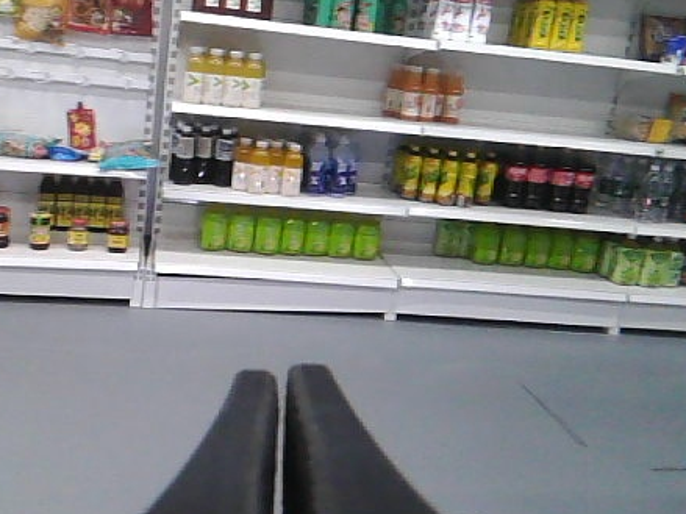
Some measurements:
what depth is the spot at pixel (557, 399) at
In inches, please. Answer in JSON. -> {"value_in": 94.8}
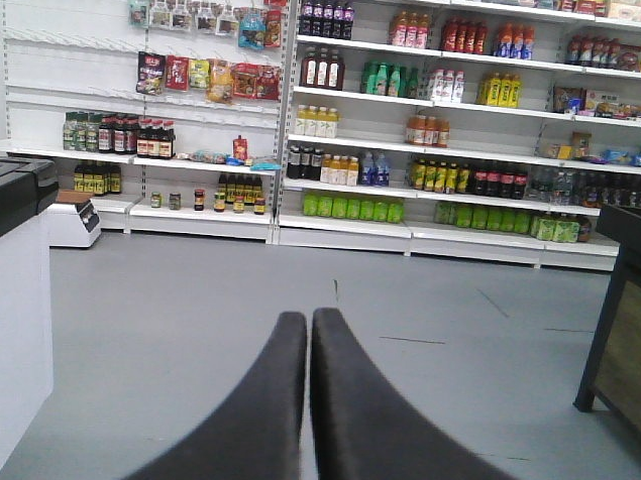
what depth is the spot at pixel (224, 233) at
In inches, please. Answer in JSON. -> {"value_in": 124.9}
